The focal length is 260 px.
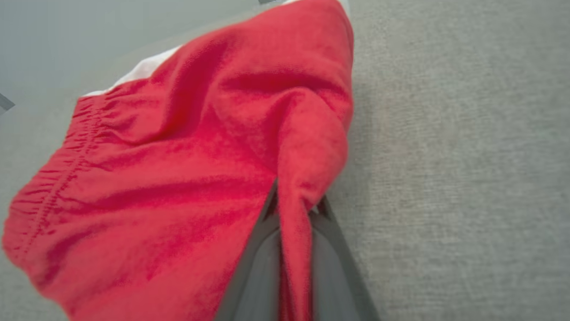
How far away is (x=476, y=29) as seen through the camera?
0.150m

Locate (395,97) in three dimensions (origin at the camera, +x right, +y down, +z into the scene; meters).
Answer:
(0.058, -0.033, 0.138)

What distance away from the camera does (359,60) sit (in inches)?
6.51

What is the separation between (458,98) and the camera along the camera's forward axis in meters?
0.126

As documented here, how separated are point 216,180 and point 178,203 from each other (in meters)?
0.022

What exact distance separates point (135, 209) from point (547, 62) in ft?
0.691

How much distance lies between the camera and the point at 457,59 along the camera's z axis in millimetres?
140

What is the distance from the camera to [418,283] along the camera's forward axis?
90 mm

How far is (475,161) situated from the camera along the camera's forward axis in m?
0.106

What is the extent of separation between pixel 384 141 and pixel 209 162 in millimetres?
83

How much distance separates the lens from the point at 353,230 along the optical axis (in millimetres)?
107

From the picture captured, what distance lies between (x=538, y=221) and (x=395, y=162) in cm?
5.3

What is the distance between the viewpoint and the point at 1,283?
6.41 inches

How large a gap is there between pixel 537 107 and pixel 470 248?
73mm

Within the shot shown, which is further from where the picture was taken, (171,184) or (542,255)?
(171,184)

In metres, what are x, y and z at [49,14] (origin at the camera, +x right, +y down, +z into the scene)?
(-0.601, -0.371, 0.641)

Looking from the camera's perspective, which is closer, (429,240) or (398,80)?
(429,240)

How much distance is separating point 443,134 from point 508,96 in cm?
3.6

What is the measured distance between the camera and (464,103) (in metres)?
0.123

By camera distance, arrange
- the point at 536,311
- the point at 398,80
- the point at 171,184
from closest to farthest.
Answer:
the point at 536,311 → the point at 171,184 → the point at 398,80

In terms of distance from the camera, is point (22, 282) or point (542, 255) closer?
point (542, 255)

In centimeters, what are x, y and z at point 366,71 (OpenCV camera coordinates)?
(4.9, -5.4, 15.8)

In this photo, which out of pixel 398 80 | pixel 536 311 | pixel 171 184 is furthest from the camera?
pixel 398 80
